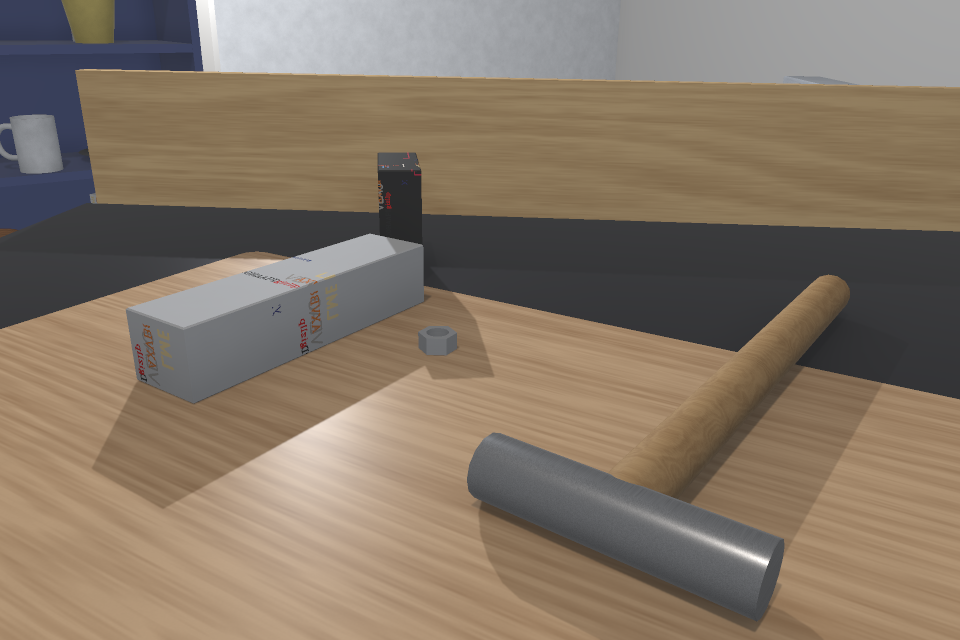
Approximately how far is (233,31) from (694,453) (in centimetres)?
321.3

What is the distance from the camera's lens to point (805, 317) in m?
0.432

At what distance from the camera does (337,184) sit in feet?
2.580

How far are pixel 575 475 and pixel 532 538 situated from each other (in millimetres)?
30

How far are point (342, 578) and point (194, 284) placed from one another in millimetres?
340

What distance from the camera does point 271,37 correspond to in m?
3.180

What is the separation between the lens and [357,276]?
454 millimetres

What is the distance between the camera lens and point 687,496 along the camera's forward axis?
30.9cm

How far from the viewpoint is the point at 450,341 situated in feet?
1.428

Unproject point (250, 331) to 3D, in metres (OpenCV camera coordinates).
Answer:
(-0.117, 0.006, 0.395)

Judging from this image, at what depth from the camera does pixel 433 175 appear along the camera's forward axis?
776mm

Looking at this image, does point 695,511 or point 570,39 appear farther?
point 570,39

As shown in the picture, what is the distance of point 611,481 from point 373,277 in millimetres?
239

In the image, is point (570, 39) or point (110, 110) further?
point (570, 39)

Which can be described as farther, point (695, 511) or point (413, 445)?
point (413, 445)

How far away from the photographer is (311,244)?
645mm

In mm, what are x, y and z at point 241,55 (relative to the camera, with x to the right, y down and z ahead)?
(-965, -1071, 3130)
